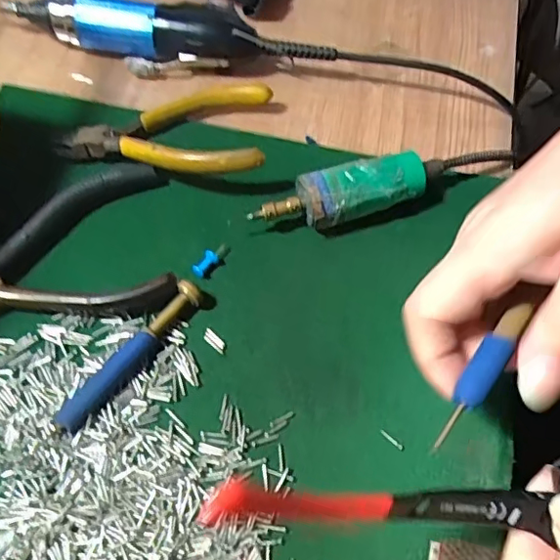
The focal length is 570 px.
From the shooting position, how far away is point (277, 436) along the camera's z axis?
0.836 feet

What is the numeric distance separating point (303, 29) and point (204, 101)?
4.18 inches

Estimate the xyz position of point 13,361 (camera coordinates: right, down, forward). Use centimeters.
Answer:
(-12.4, 3.8, 27.2)

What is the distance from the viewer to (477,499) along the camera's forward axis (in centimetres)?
19.3

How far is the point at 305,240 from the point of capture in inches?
11.94

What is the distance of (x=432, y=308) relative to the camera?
201mm

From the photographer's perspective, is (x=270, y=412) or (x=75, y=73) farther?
(x=75, y=73)

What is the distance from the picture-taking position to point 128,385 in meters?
0.266

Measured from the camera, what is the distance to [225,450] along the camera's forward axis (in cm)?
25.1

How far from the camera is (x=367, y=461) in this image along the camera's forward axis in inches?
9.81

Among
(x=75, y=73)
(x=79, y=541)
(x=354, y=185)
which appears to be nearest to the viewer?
(x=79, y=541)

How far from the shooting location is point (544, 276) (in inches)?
7.51

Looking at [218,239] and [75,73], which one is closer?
[218,239]

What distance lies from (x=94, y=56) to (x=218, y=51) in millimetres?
86

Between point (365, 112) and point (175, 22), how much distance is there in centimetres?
12.7

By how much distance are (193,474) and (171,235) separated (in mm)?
127

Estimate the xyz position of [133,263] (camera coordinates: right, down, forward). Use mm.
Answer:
(-74, -8, 295)

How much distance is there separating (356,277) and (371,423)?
0.246ft

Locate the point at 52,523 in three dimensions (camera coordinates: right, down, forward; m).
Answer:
(-0.093, 0.100, 0.235)

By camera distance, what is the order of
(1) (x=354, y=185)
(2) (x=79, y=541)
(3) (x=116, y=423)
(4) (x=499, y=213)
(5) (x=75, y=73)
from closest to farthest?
(4) (x=499, y=213) < (2) (x=79, y=541) < (3) (x=116, y=423) < (1) (x=354, y=185) < (5) (x=75, y=73)

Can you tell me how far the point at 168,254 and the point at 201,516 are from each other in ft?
0.433

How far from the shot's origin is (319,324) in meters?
0.278

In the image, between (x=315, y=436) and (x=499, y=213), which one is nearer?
(x=499, y=213)
